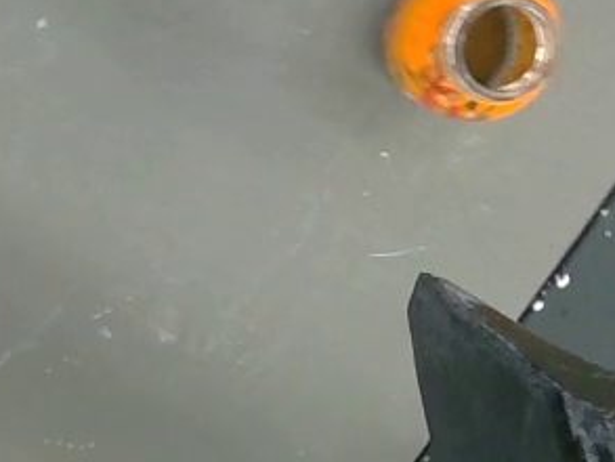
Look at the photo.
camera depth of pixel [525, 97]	12.3 inches.
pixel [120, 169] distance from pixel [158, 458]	6.5 inches.
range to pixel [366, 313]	17.1 inches.
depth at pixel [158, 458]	17.9 inches.
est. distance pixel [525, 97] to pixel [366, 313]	6.4 inches.
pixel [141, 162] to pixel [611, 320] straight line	9.8 inches.
